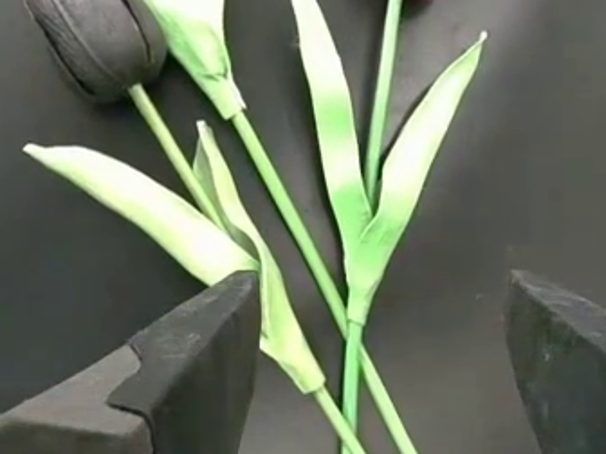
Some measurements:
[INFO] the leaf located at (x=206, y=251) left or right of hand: left
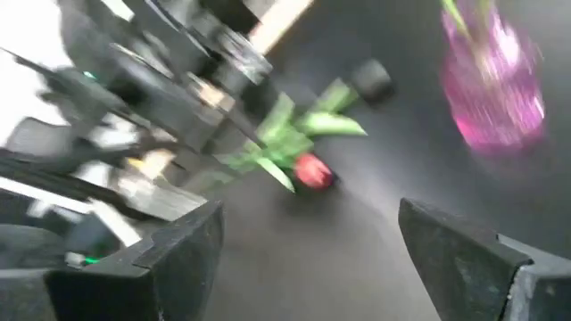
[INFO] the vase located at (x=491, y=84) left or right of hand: right
